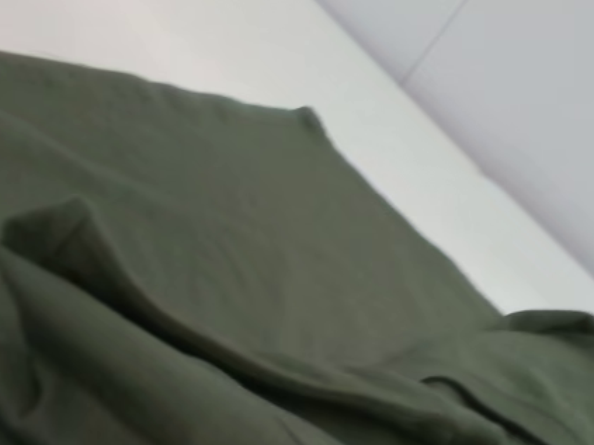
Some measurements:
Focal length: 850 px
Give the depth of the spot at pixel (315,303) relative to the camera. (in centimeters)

46.8 cm.

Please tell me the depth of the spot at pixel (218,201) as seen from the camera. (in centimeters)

49.4 cm.

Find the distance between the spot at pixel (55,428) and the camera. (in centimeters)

27.4 cm.

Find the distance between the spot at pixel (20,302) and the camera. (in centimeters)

30.9 cm.

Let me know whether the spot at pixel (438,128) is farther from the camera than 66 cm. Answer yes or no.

Yes.

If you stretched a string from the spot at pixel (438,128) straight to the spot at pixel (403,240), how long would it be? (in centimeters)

44.9 cm.

